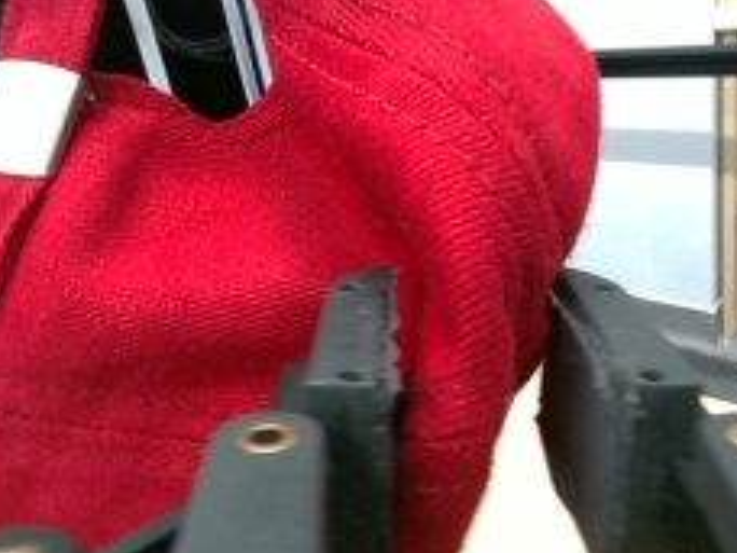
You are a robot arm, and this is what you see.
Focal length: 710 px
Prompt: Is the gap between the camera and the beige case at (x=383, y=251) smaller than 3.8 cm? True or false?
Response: There isn't a beige case in this view.

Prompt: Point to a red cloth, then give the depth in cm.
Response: (x=460, y=299), 8 cm

